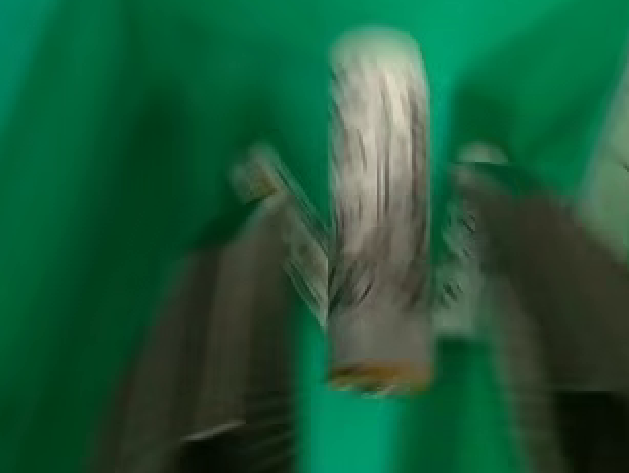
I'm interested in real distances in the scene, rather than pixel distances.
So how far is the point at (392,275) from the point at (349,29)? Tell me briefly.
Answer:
approx 7.1 cm
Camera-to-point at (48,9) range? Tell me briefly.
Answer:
Maybe 12.8 cm.
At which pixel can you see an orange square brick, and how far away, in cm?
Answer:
I can't tell, because I don't see any orange square brick.
